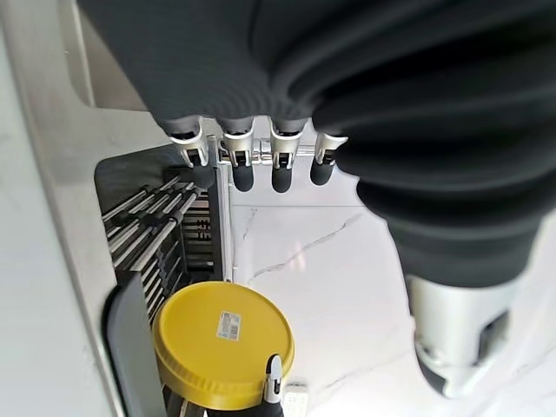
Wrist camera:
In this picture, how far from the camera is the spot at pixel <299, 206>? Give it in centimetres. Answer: 64.7 cm
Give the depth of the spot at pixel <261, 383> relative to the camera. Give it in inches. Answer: 11.6 in
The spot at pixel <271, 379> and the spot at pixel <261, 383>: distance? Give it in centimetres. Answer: 1.4 cm
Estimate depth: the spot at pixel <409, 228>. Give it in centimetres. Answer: 6.7 cm
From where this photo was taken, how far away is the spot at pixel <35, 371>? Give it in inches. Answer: 3.4 in
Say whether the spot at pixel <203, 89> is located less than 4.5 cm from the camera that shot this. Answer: No
